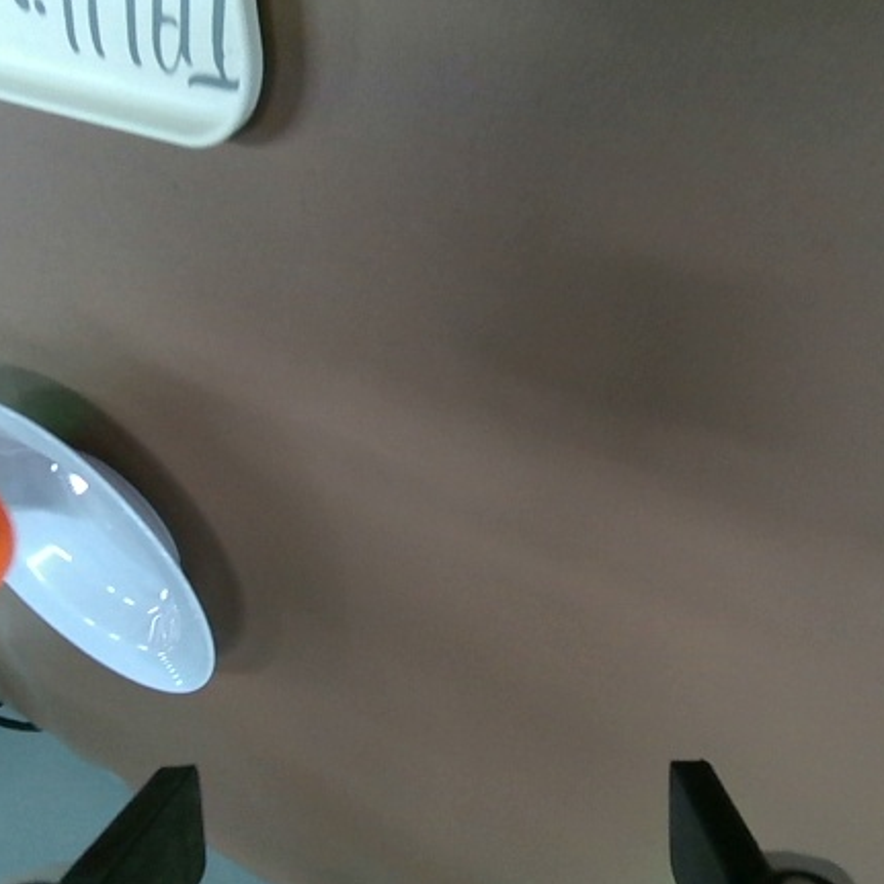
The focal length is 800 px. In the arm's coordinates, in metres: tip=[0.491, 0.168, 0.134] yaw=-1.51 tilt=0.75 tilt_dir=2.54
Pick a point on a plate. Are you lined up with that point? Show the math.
Plate: at (97, 569)
Where the gripper would land, going straight down: (659, 438)
Gap right in the picture ≈ -0.344 m
Gap up in the picture ≈ -0.213 m
Picture right, in the arm's axes = (cos(yaw), sin(yaw)) = (cos(-1.51), sin(-1.51)) = (0.061, -0.998)
Picture up, in the arm's axes = (-sin(yaw), cos(yaw)) = (0.998, 0.061)
Move = gap right · picture right + gap up · picture up = -0.344 · (0.061, -0.998) + (-0.213) · (0.998, 0.061) = (-0.234, 0.330) m
New position = tip + move = (0.491, 0.168) + (-0.234, 0.330) = (0.257, 0.498) m
Length of the move = √((-0.234)² + 0.330²) = 0.405 m
Lined up (within 0.02 m)? 0.405 ≥ 0.02, so no
